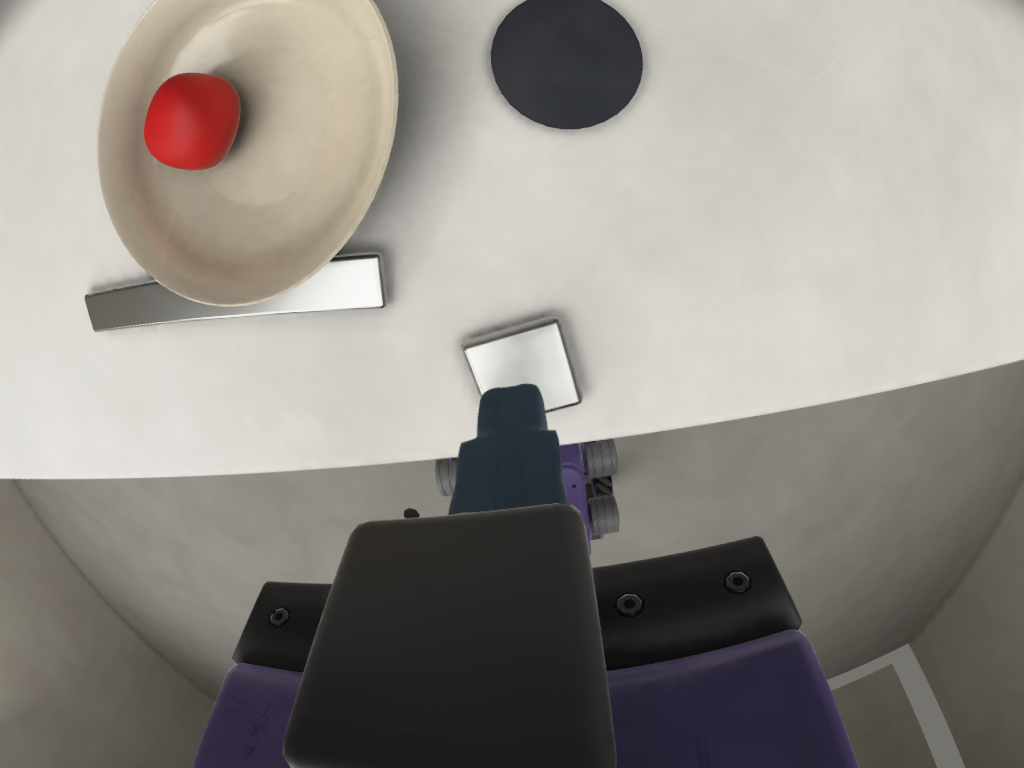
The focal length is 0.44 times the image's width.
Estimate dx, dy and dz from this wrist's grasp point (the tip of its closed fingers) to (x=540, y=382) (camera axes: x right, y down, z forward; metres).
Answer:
(0.014, -0.013, 0.083)

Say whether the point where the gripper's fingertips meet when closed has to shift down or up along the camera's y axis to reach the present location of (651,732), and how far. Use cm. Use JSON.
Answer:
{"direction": "down", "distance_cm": 3.1}

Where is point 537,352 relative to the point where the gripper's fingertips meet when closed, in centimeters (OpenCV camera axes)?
(1.2, -2.9, 7.5)

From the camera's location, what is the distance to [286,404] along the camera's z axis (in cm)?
26.0

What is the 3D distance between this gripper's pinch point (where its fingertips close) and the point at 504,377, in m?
0.084

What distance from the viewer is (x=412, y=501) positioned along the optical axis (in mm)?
1396

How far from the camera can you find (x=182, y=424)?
10.66 inches

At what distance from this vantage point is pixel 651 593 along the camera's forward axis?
0.205 ft

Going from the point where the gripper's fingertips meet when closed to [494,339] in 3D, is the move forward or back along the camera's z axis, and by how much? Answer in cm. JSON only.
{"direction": "forward", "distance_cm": 7.2}

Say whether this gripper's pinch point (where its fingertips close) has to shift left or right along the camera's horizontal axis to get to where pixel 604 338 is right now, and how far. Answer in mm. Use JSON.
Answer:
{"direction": "right", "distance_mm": 48}

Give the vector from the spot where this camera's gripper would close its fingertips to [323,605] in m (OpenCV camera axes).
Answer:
(-0.035, 0.027, -0.089)

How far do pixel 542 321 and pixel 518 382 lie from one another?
0.036 metres

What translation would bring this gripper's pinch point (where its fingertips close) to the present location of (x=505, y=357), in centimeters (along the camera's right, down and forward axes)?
(-0.5, -2.6, 7.6)

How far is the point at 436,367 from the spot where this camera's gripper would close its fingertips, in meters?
0.102

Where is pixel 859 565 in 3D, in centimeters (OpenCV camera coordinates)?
(174.8, 91.3, 166.6)

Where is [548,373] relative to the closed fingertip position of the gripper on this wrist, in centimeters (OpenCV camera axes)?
(1.8, -1.8, 8.1)

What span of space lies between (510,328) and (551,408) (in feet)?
0.168

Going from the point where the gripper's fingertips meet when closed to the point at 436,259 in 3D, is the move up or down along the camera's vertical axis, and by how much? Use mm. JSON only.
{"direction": "up", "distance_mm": 75}

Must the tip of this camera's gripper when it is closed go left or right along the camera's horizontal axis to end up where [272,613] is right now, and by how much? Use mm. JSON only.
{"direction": "left", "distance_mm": 46}

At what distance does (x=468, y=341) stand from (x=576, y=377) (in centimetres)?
6.1
